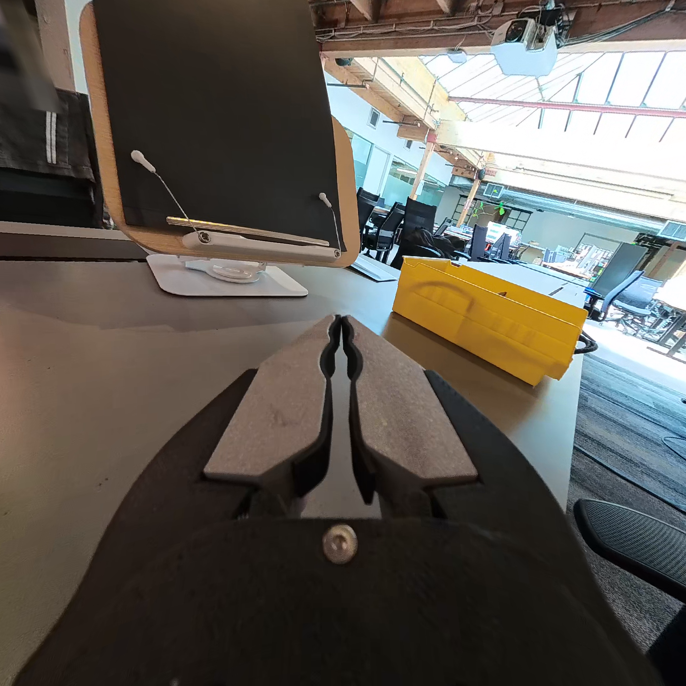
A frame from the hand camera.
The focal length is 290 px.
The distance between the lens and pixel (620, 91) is 4191 mm.
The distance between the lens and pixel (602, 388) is 2608 mm.
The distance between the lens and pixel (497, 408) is 341 mm.
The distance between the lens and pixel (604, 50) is 2989 mm.
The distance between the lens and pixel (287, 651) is 39 mm.
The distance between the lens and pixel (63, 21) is 4177 mm.
